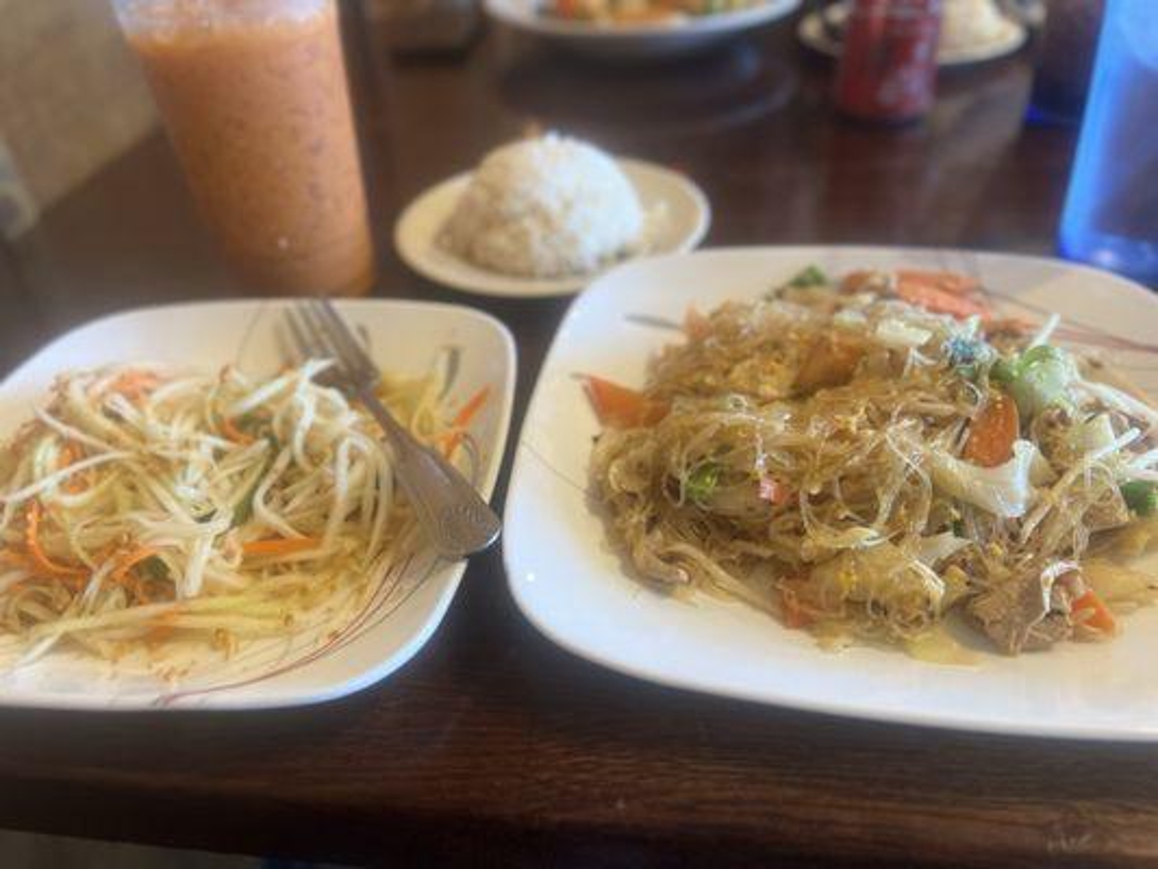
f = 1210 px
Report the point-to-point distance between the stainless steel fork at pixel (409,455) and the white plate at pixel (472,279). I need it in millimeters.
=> Roughly 177 millimeters
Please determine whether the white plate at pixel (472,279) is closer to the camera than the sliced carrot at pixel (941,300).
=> No
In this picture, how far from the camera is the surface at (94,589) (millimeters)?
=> Roughly 450 millimeters
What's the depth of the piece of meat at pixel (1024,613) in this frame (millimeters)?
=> Roughly 411 millimeters
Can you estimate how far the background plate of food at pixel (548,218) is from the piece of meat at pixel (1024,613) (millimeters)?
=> Roughly 339 millimeters
